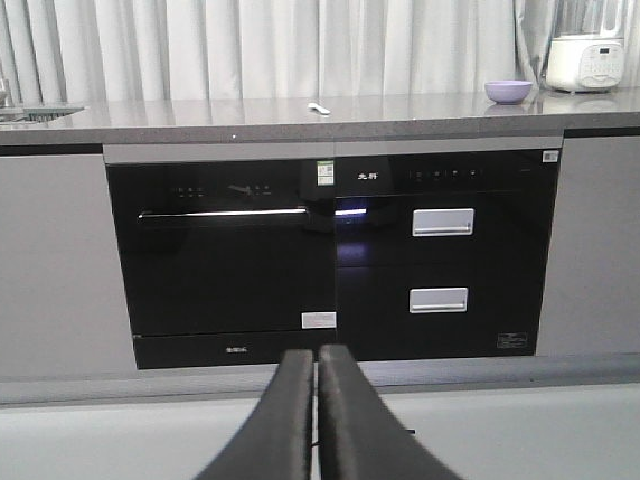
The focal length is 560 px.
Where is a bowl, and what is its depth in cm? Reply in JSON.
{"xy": [507, 92], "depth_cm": 156.1}
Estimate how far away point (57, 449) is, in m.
1.480
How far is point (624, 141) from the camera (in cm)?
142.7
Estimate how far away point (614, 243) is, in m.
1.532
